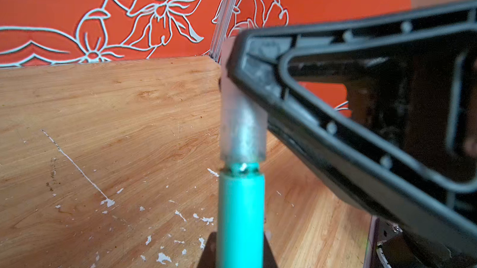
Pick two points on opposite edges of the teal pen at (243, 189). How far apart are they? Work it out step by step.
Actual size ≈ 1.4 cm
Opposite edges: (218, 188), (264, 190)
Size in the image = sqrt((264 - 218)^2 + (190 - 188)^2) = 46 px
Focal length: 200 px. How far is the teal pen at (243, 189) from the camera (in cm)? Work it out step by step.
Depth = focal length * actual size / size in the image = 200 * 1.4 / 46 = 6.1 cm
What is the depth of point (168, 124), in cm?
44.4
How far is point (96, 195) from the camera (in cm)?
28.6
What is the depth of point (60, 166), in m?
0.297
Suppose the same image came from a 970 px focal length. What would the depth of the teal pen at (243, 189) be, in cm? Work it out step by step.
Depth = focal length * actual size / size in the image = 970 * 1.4 / 46 = 29.5 cm
